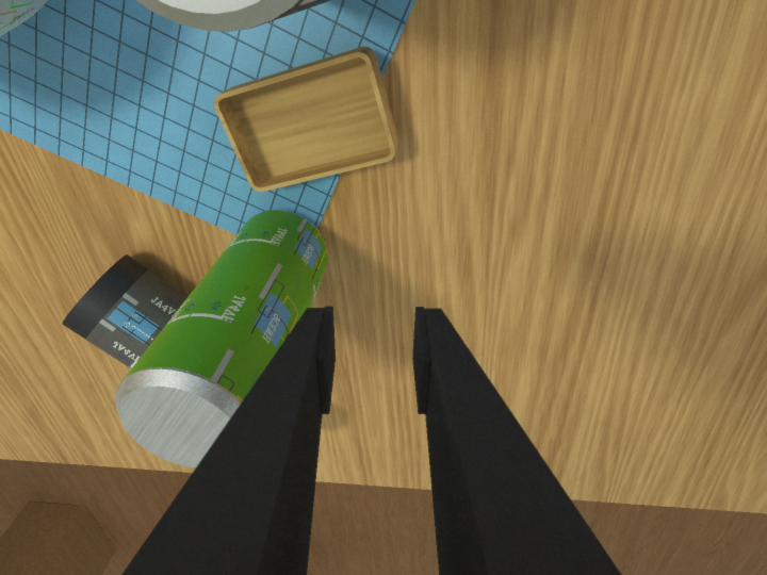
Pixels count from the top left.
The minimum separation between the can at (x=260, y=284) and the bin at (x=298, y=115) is 1.6 cm.
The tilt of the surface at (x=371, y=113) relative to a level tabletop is 0 deg.
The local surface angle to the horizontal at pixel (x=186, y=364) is 90 deg.
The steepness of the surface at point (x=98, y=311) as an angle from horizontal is 30 deg.
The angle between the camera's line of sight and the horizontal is 55 deg.
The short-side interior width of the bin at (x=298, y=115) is 4.5 cm.
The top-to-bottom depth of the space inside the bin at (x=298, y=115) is 1.5 cm.
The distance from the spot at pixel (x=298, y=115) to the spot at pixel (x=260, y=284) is 8.9 cm.
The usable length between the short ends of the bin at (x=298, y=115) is 7.3 cm.
